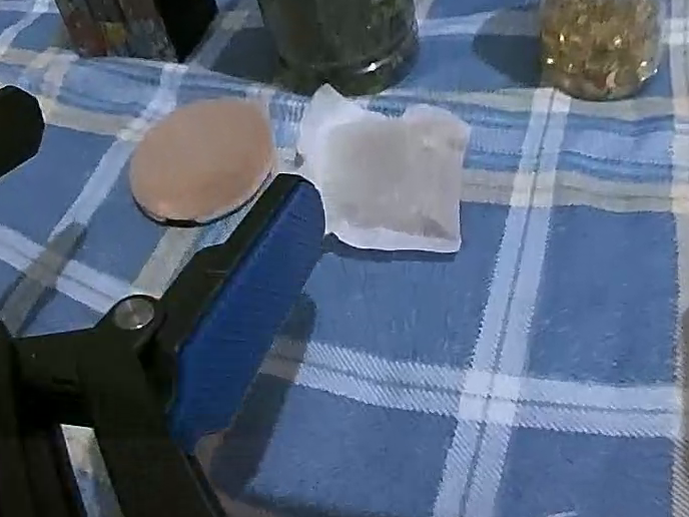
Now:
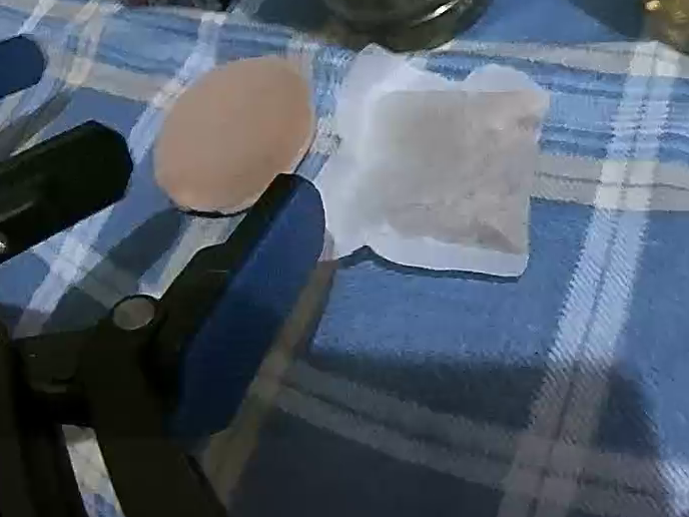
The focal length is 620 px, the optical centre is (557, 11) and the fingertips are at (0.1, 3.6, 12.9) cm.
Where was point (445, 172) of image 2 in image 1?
[391, 180]
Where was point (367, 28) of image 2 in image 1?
[316, 77]
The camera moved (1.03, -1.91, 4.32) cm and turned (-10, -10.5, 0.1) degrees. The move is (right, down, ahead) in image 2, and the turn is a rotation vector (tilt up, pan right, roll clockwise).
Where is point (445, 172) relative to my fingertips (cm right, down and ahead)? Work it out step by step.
Same point in image 1: (391, 180)
Lens distortion: small
Without the rotation = (391, 180) rotated by (10, 10.5, -0.1) degrees = (512, 65)
Disparity in y = 65 - 172 = -107 px
Pixels from centre = 65 - 11 = 54 px
Depth = (focal length * move down - pixels from centre * move ahead) / disparity = (620 * (-1.91) - 54 * 4.32) / (-107) = (-1184.2 - 233.28) / (-107) = -1417.48 / (-107) = 13.2 cm
Right of the camera: about -2.5 cm
Down from the camera: about 3.6 cm
Offset = (right, down, depth) - fingertips = (-2.5, 3.6, 13.2) - (0.1, 3.6, 12.9) = (-2.6, 0.0, 0.3) cm
Between the fingers? maybe
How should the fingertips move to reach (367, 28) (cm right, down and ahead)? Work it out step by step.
Same point in image 1: (316, 77)
Lens distortion: too large to triangulate
Depth: about 17.5 cm
Right of the camera: about -5.6 cm
Down from the camera: about 0.5 cm
Offset = (right, down, depth) - fingertips = (-5.6, 0.5, 17.5) - (0.1, 3.6, 12.9) = (-5.7, -3.1, 4.6) cm
Between the fingers? no
